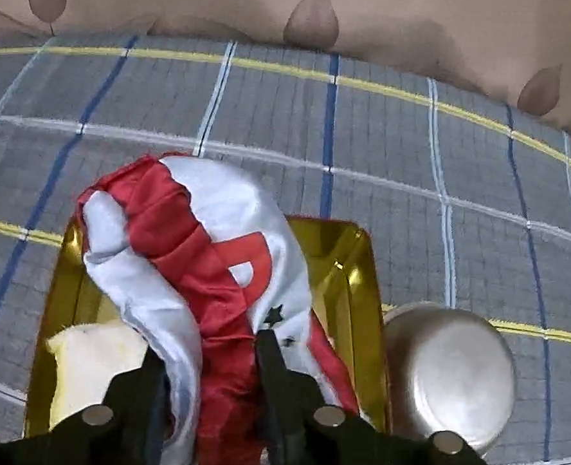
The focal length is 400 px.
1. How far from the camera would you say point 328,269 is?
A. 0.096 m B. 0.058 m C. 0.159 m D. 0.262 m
D
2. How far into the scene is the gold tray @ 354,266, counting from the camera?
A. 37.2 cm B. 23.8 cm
B
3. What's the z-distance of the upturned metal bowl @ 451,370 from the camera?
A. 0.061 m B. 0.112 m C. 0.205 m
C
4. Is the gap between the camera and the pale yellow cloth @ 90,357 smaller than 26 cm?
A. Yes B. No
A
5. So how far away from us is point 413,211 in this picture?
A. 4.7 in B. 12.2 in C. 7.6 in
B
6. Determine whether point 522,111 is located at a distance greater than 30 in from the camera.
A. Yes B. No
B
